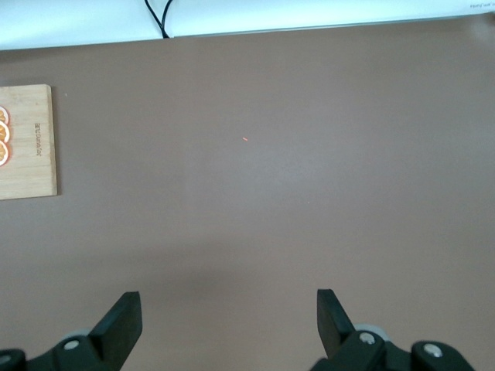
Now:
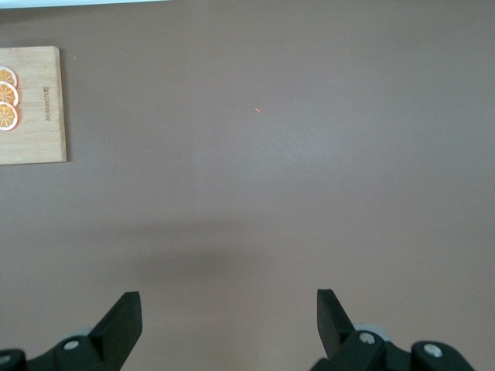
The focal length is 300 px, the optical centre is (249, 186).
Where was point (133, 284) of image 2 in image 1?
hidden
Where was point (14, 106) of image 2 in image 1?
[5, 142]
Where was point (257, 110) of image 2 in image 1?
[245, 139]
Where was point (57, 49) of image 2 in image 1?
[49, 86]
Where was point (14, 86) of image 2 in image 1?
[5, 123]
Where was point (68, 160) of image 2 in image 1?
[59, 193]
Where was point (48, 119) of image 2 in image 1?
[39, 154]
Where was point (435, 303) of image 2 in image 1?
[428, 322]
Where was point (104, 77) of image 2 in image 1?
[95, 112]
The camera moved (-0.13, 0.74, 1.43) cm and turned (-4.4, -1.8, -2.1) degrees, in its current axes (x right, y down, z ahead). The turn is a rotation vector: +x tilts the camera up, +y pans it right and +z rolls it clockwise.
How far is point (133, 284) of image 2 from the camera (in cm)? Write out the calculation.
Same point in image 1: hidden, so can't triangulate
Depth ≈ 64.4 cm
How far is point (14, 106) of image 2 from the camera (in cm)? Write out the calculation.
Same point in image 1: (5, 142)
Lens distortion: small
Without the rotation = (5, 142) rotated by (4.4, 1.8, 2.1) degrees = (19, 111)
Parallax in x = 19 − 14 = 5 px, too small to triangulate
Depth ≈ 61.4 cm
